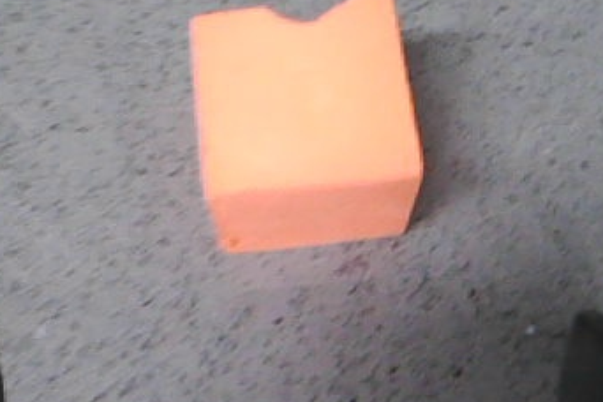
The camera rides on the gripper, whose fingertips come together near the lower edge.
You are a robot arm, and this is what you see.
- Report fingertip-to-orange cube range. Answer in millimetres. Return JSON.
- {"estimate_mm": 124}
